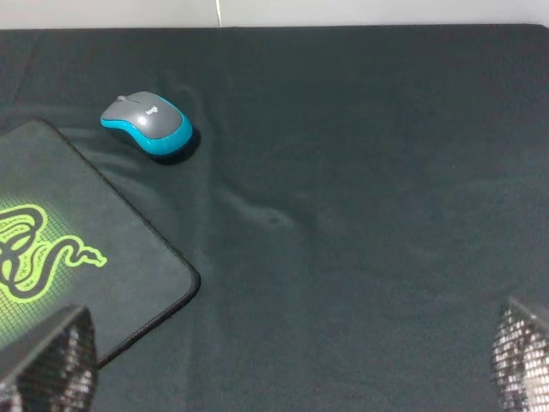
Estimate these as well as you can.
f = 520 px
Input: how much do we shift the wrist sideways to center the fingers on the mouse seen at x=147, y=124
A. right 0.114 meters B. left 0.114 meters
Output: B
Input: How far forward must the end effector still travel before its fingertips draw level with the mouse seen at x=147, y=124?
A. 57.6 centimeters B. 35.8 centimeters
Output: B
